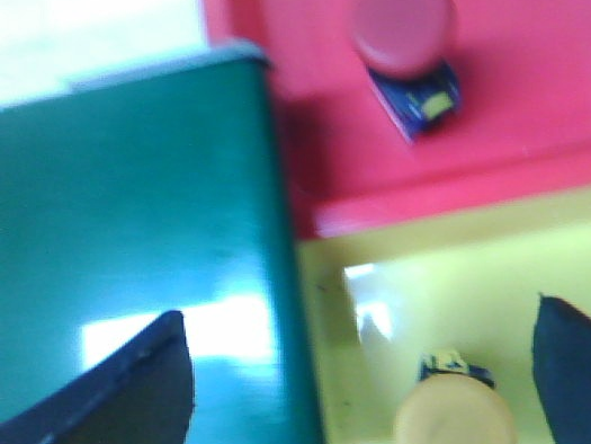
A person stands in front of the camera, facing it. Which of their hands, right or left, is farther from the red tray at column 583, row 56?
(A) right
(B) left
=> A
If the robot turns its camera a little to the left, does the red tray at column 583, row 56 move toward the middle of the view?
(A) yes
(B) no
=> B
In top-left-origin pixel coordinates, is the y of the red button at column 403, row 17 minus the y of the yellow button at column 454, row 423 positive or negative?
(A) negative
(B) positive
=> A
